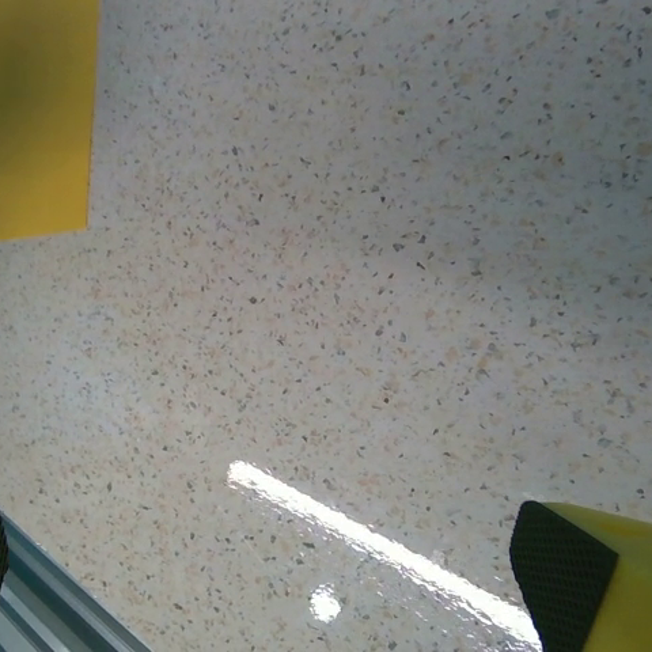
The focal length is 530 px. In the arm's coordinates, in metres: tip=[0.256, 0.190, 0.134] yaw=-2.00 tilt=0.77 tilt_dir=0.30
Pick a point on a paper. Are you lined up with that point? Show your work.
Paper: pixel (16, 122)
Going straight down, the gripper lands at: (441, 445)
Offset right in the image ≈ -0.275 m
Offset up in the image ≈ 0.201 m
Image right, in the arm's axes = (cos(yaw), sin(yaw)) = (cos(-2.00), sin(-2.00)) = (-0.416, -0.909)
Image up, in the arm's axes = (-sin(yaw), cos(yaw)) = (0.909, -0.416)
Move = offset right × image right + offset up × image up = -0.275 × (-0.416, -0.909) + 0.201 × (0.909, -0.416) = (0.297, 0.166) m
Goal = tip + move = (0.256, 0.190) + (0.297, 0.166) = (0.553, 0.356) m
Length of the move = √(0.297² + 0.166²) = 0.340 m
Lined up (within 0.02 m)? 0.340 ≥ 0.02, so no
